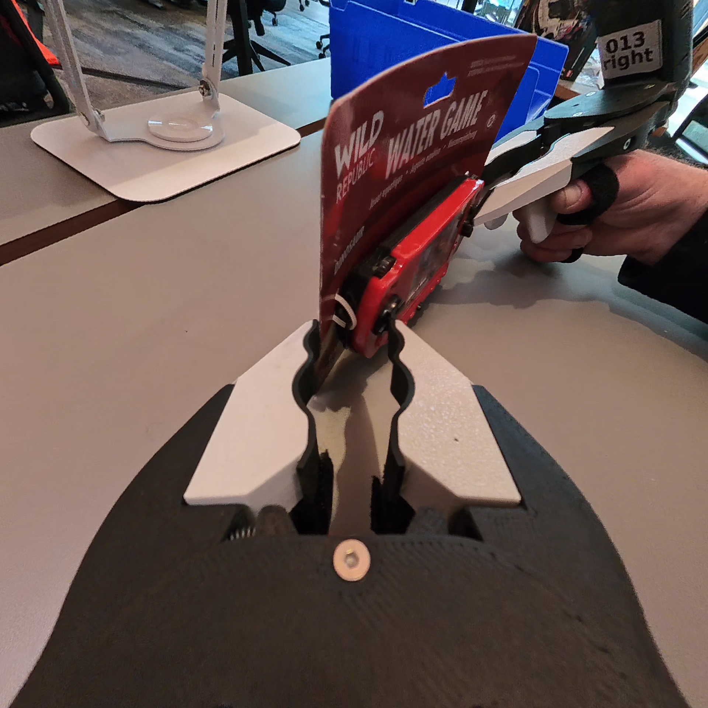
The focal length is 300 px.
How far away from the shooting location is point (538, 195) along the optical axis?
198 millimetres

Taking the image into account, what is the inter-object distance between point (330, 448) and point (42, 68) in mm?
1391

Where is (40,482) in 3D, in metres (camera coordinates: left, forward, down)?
(0.147, 0.139, 0.060)

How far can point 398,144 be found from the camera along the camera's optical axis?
117mm

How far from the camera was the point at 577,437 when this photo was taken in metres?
0.200

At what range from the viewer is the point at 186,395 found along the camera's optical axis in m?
0.173

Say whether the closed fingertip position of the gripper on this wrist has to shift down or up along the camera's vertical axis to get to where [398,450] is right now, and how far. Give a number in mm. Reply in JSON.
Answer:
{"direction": "down", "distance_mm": 39}

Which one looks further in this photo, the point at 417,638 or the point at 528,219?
the point at 528,219

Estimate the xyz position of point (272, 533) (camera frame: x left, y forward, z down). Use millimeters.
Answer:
(15, 56, 34)

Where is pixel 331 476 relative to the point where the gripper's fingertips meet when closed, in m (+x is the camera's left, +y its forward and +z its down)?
(0.012, 0.010, 0.082)

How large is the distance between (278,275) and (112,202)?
0.527 feet

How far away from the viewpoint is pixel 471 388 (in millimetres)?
91

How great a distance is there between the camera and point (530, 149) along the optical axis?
22.9 centimetres

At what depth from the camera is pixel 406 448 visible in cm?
7.3

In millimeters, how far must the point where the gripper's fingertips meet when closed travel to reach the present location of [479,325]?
137

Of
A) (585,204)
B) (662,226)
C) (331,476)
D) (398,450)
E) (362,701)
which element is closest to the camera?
(362,701)

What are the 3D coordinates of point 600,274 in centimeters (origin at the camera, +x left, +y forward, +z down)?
(-25.9, 31.2, -8.4)

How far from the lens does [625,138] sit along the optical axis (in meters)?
0.184

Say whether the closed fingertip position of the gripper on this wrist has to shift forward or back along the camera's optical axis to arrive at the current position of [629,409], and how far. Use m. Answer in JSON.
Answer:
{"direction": "forward", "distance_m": 0.069}

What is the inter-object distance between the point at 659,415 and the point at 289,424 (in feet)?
0.934

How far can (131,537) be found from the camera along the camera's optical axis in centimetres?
5.6

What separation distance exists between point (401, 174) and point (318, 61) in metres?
0.618

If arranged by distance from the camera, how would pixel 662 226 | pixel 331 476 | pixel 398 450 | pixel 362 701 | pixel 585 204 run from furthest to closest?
pixel 662 226 > pixel 585 204 > pixel 331 476 > pixel 398 450 > pixel 362 701

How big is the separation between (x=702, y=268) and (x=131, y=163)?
0.500 m

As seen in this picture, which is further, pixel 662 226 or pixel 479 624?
pixel 662 226

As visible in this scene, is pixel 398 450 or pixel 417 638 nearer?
pixel 417 638

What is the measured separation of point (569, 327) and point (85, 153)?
46.7cm
